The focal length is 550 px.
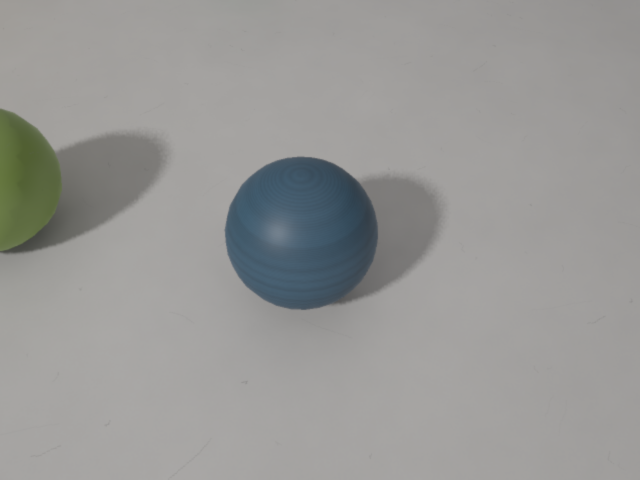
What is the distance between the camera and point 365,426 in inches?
7.19

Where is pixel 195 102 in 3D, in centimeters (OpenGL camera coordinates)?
(-7.2, 7.9, -31.4)

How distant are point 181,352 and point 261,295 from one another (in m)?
0.038

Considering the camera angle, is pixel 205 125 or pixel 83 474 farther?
pixel 205 125

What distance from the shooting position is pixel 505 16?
39.7 centimetres

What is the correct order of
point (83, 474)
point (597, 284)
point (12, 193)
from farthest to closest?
point (597, 284) > point (12, 193) > point (83, 474)

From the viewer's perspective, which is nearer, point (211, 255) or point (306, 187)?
point (306, 187)

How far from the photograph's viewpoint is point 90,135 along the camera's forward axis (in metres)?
0.290

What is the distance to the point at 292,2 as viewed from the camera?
407 millimetres

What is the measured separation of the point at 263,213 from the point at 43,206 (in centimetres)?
10.0

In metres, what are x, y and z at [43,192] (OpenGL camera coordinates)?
(-0.109, 0.019, -0.216)

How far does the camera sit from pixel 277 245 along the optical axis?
17.7cm

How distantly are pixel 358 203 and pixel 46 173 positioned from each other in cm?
12.6

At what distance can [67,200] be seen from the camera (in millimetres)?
256

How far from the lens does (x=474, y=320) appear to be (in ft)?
0.699

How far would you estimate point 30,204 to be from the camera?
21.1 cm

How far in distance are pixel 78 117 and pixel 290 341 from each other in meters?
0.188
